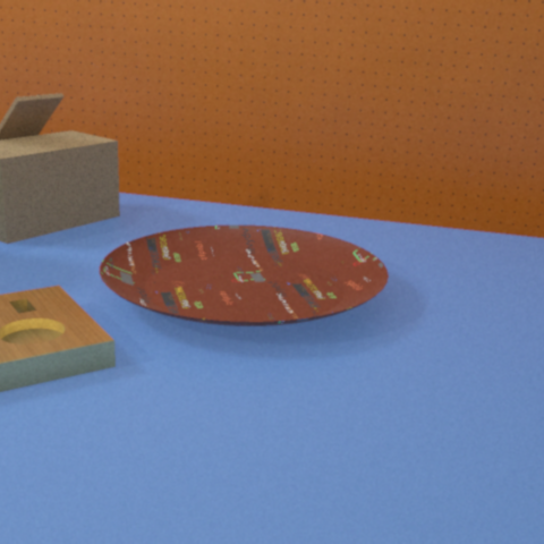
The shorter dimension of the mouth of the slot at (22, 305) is 11 mm.
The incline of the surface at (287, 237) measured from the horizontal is 31 deg.
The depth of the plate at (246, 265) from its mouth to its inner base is 15 mm.
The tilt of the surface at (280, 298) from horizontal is 0 deg.
